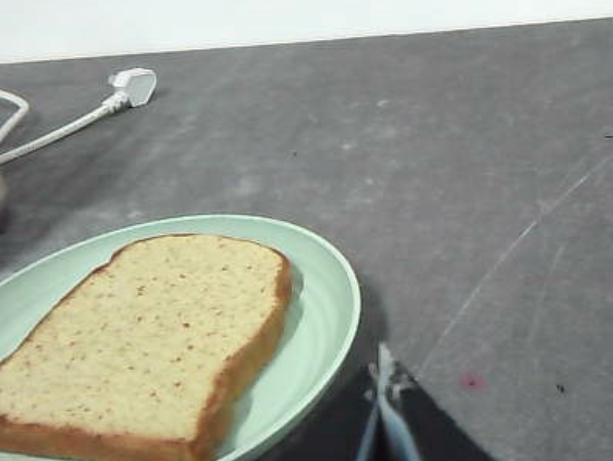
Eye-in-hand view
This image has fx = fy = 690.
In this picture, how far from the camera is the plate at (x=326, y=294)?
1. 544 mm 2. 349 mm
2
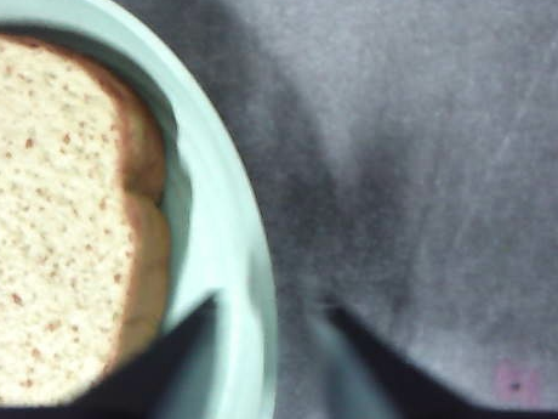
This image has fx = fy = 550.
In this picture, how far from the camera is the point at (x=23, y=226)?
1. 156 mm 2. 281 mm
1
